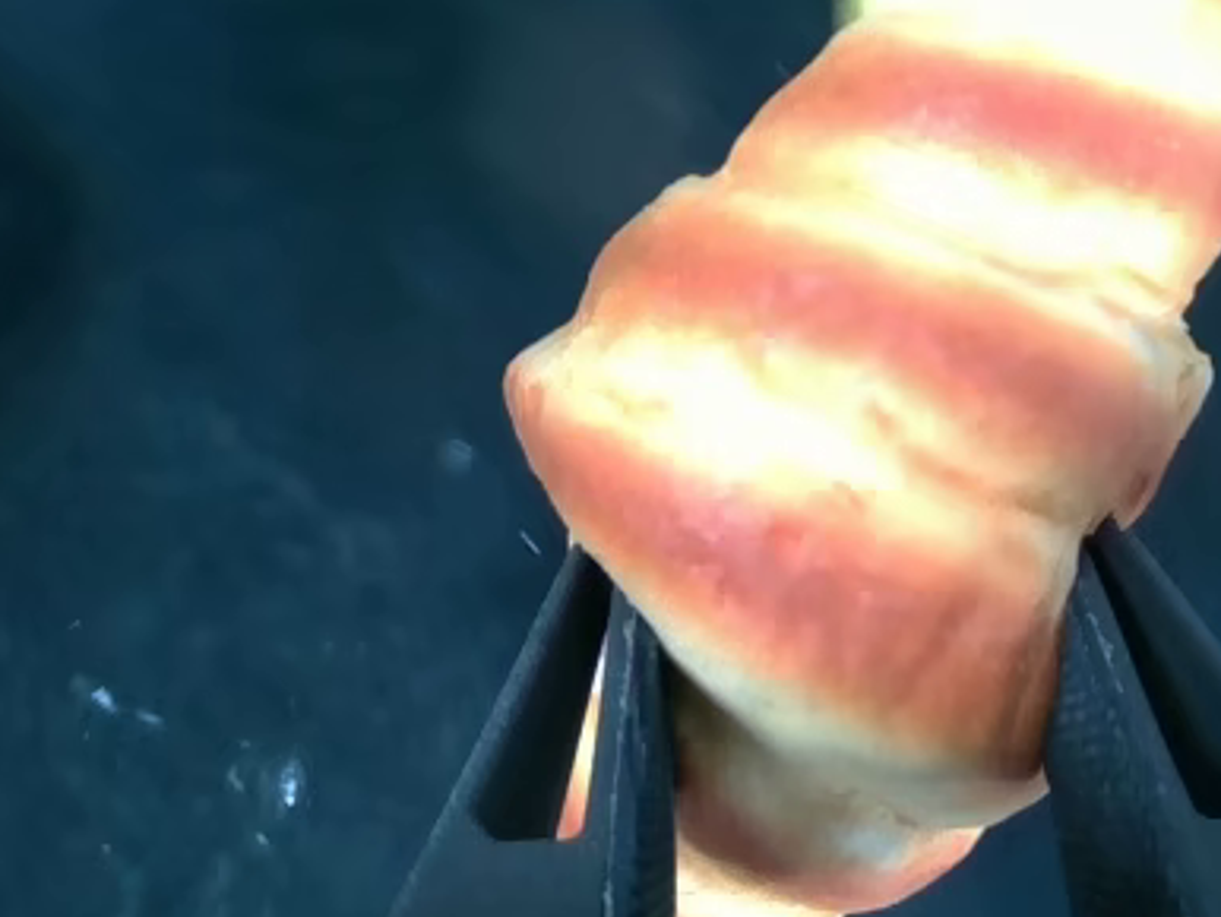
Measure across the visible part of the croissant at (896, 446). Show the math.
Real size ≈ 5.5 cm
Edges: (572, 313), (1093, 528)
Apparent size = √((1093 - 572)² + (528 - 313)²) = 564 px
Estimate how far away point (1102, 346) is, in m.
0.094
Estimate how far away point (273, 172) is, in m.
0.174
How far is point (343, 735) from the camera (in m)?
0.186
